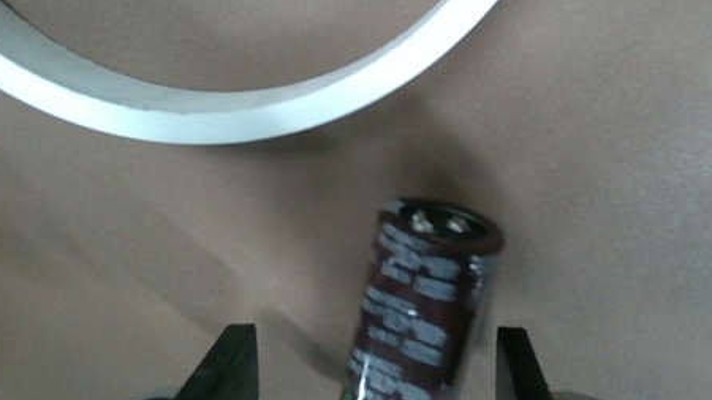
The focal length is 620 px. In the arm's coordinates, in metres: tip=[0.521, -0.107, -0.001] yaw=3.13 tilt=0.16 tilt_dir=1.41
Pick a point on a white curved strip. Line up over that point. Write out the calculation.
White curved strip: at (378, 67)
Where the gripper would land: (374, 376)
Offset right in the image ≈ 0.005 m
Offset up in the image ≈ 0.084 m
Image right, in the arm's axes = (cos(yaw), sin(yaw)) = (cos(3.13), sin(3.13)) = (-1.000, 0.012)
Image up, in the arm's axes = (-sin(yaw), cos(yaw)) = (-0.012, -1.000)
Move = offset right * image right + offset up * image up = 0.005 * (-1.000, 0.012) + 0.084 * (-0.012, -1.000) = (-0.006, -0.084) m
Target = tip + move = (0.521, -0.107) + (-0.006, -0.084) = (0.515, -0.191) m
Distance to move = sqrt((-0.006)^2 + (-0.084)^2) = 0.084 m
Already lined up (within 0.02 m)? 0.084 >= 0.02, so no
